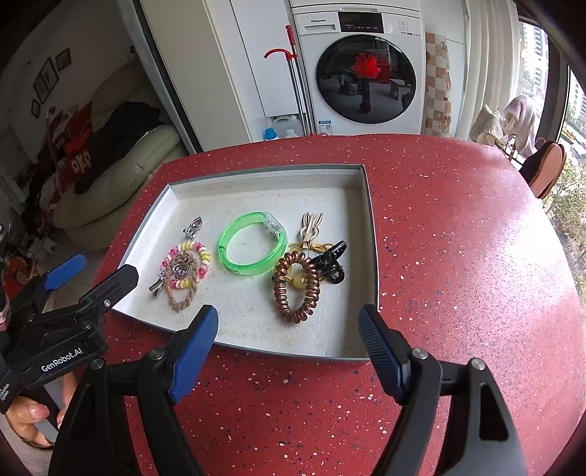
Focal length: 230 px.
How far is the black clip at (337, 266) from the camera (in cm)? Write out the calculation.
Physical size ≈ 2.8 cm
Edges: (327, 250), (344, 277)
Size in the image = √((344 - 327)² + (277 - 250)²) = 32 px
Distance = focal length · physical size / size in the image = 230 · 2.8 / 32 = 20.1 cm
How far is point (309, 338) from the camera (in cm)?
17.5
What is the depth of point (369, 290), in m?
0.17
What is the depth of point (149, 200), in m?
0.37
